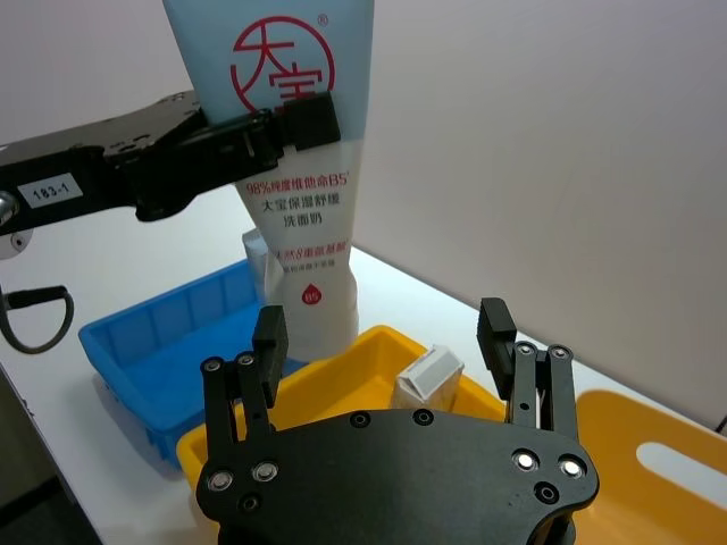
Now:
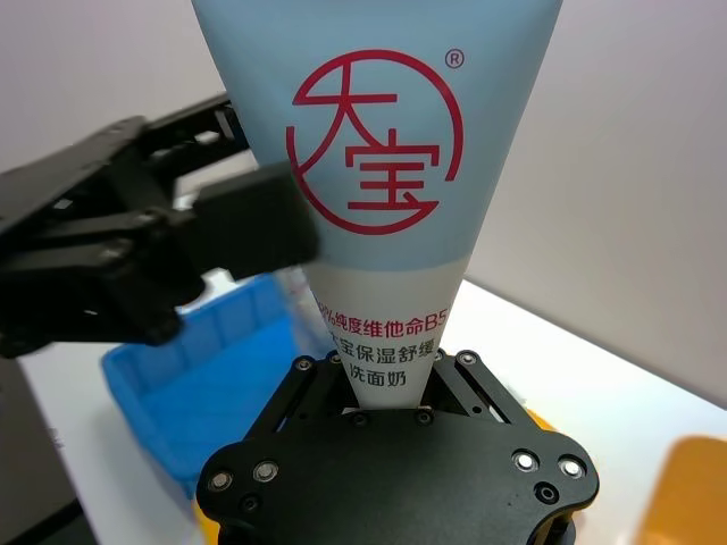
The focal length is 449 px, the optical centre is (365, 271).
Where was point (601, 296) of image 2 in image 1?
[533, 292]
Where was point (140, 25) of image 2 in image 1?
[120, 25]
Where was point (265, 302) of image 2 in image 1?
[234, 289]
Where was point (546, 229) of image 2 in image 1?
[489, 233]
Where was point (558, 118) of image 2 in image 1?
[500, 137]
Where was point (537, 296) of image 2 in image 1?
[480, 292]
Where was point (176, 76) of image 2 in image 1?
[152, 76]
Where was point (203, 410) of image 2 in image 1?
[175, 384]
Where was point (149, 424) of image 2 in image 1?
[130, 387]
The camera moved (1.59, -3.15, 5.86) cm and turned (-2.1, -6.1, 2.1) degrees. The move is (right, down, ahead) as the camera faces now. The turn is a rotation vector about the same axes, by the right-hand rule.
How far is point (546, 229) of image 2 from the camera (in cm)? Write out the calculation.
Same point in image 1: (489, 233)
Lens distortion: small
Corrected for the turn = (489, 233) rotated by (2.1, 6.1, -2.1) degrees = (541, 209)
Shift in y = 209 - 229 = -20 px
Pixels from centre = 209 - 271 = -62 px
Depth = (focal length × move down - pixels from centre × move ahead) / shift = (449 × (-3.15) - (-62) × 5.86) / (-20) = (-1414.35 - (-363.32)) / (-20) = -1051.03 / (-20) = 52.6 cm
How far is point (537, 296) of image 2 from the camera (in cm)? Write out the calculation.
Same point in image 1: (480, 292)
Lens distortion: small
Corrected for the turn = (480, 292) rotated by (2.1, 6.1, -2.1) degrees = (533, 271)
Shift in y = 271 - 296 = -25 px
Pixels from centre = 271 - 271 = 0 px
Depth = (focal length × move down - pixels from centre × move ahead) / shift = (449 × (-3.15) - 0 × 5.86) / (-25) = (-1414.35 - 0) / (-25) = -1414.35 / (-25) = 56.6 cm
